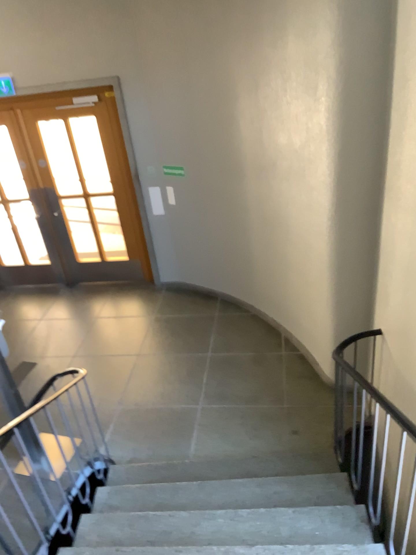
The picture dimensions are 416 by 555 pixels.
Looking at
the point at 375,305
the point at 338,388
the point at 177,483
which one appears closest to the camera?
the point at 338,388

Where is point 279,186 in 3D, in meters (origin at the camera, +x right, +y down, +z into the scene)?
(0.62, -0.72, 3.94)

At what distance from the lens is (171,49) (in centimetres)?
432

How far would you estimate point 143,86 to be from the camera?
15.9ft

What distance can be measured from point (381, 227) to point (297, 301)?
133 centimetres

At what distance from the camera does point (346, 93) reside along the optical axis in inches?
111

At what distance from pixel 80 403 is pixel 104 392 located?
0.25 meters

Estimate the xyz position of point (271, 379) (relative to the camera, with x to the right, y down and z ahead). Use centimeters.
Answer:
(58, 97, 418)

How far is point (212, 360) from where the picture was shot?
4508mm

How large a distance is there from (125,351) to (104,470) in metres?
1.50

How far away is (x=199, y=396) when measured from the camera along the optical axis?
4105 millimetres

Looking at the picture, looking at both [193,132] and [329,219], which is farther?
[193,132]

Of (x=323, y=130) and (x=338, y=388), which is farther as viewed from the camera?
(x=323, y=130)

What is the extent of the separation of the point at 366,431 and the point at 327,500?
52cm

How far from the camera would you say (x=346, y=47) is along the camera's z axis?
2.72m

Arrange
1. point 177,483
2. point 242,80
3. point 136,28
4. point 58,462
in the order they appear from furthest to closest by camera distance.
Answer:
point 136,28, point 242,80, point 177,483, point 58,462

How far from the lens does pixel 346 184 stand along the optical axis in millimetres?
3092

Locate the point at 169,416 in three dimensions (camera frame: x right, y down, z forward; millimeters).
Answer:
(-323, 1231, 3941)

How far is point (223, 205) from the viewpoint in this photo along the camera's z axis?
477 centimetres

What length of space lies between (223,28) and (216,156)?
3.72ft

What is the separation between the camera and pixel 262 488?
288 cm

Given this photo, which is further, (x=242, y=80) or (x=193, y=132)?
(x=193, y=132)

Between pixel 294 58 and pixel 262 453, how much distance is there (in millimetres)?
2804
